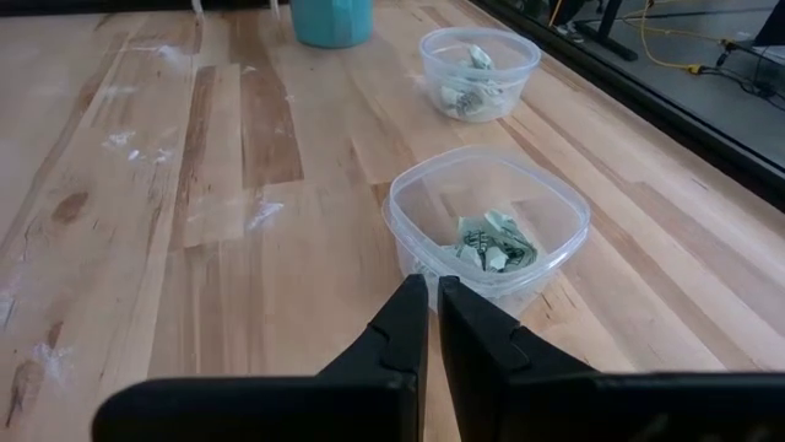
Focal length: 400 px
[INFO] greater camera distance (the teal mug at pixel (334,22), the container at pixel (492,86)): The teal mug.
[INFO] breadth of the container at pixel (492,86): 9 cm.
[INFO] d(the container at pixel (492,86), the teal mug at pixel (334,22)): 23 cm.
